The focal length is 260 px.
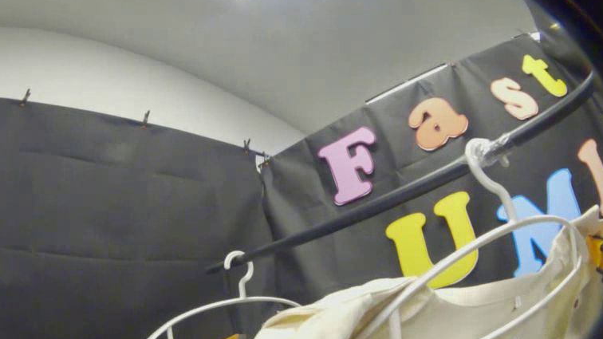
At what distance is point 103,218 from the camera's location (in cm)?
65.8

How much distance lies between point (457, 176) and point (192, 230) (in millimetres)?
932

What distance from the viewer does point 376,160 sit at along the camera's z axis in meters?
1.120

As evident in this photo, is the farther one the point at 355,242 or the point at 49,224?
the point at 355,242

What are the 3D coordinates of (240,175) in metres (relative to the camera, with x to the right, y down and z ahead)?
(-0.338, 0.038, 1.391)

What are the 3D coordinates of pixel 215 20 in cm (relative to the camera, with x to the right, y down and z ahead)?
(-73.8, -176.4, 207.8)

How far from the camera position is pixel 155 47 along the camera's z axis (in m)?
2.152

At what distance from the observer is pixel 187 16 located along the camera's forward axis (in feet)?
6.303

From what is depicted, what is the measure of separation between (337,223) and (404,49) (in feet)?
9.597

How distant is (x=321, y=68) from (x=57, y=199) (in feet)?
9.511

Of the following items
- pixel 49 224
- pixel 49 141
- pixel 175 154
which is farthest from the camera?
pixel 175 154

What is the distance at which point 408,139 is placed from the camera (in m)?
1.046

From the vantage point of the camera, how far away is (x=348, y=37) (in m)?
2.380

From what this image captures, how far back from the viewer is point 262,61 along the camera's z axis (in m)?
2.717

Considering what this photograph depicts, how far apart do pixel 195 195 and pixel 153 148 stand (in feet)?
1.152

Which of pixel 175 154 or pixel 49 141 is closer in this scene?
pixel 49 141

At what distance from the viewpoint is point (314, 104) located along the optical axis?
339.7 centimetres

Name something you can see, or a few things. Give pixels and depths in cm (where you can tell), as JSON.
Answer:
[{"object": "white hanger", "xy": [480, 248]}, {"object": "black rail", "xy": [415, 188], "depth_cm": 26.3}]
